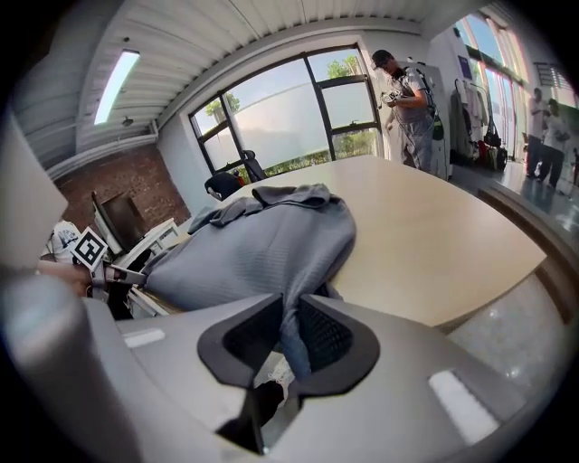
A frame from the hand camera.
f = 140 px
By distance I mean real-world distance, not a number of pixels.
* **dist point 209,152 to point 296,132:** 1.9 metres
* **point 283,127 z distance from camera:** 2.1 metres
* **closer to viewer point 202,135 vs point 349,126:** point 349,126
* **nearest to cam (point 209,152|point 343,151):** point 343,151
